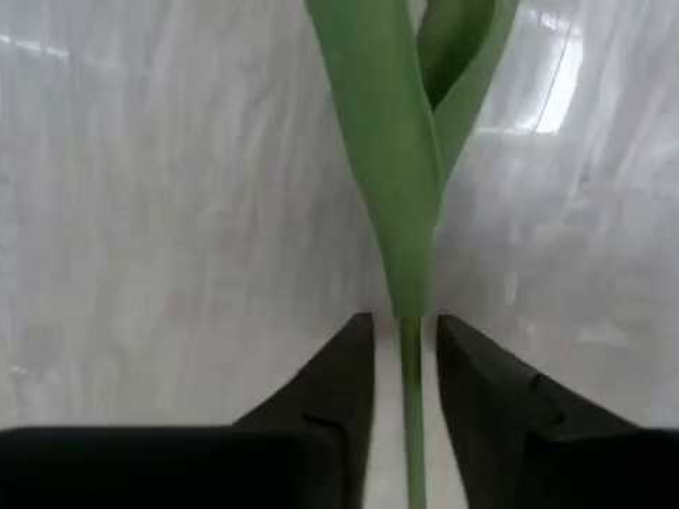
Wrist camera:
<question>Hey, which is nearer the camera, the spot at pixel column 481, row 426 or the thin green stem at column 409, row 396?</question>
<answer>spot at pixel column 481, row 426</answer>
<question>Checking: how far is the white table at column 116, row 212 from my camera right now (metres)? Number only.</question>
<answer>0.114</answer>
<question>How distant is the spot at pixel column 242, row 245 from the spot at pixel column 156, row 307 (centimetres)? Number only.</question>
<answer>2.9</answer>
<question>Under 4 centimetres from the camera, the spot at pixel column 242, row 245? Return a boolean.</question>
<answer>false</answer>
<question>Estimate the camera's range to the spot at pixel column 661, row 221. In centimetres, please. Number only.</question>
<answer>10.4</answer>
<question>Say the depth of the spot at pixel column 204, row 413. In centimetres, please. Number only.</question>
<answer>12.6</answer>
